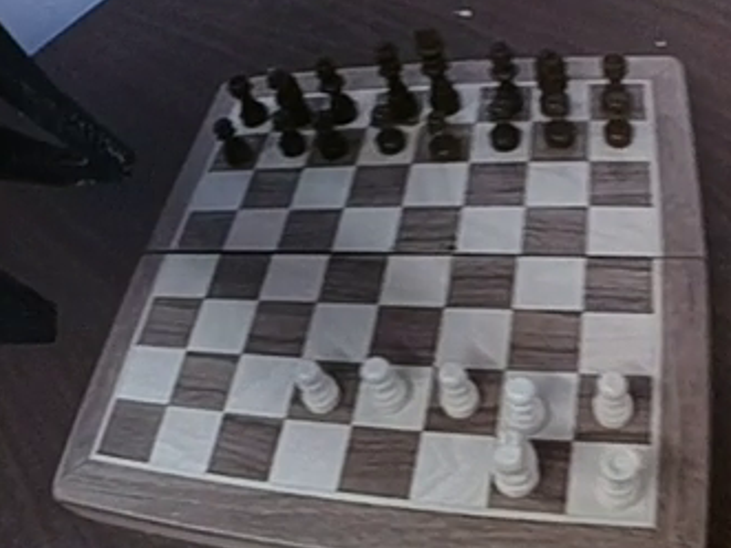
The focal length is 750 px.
> Pixel 303,328 — depth?
A. 162 mm B. 76 mm C. 345 mm D. 36 mm
C
> Estimate the camera's range to pixel 12,385.
A. 407 mm B. 779 mm C. 1488 mm
A
> Can you tell how far pixel 405,32 is from the camera?
A. 287 mm B. 502 mm
B
> i need the depth for pixel 369,235
A. 737 mm B. 367 mm C. 1481 mm
B
> Which has the lower depth value, pixel 418,213 or pixel 509,14?
A. pixel 418,213 B. pixel 509,14
A
> Depth estimate for pixel 89,228, please.
A. 469 mm B. 746 mm
A
> distance pixel 369,235 and pixel 405,32
A. 202 mm B. 435 mm
A
